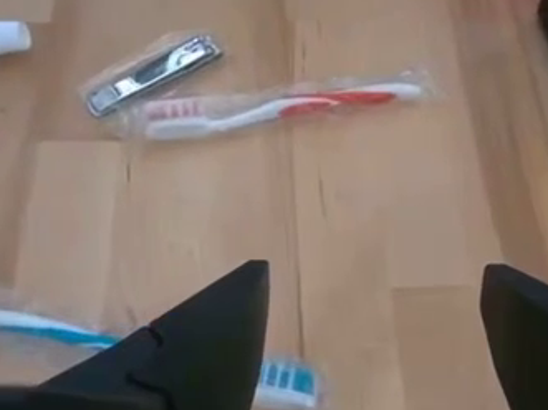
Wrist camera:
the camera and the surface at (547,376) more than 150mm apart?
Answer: no
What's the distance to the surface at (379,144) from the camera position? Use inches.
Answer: 12.0in
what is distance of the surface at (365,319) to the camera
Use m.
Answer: 0.264m
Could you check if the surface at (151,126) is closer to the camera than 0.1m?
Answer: no
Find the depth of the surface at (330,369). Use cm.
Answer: 25.4cm
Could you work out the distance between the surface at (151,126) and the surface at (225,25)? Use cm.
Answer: 8.9cm
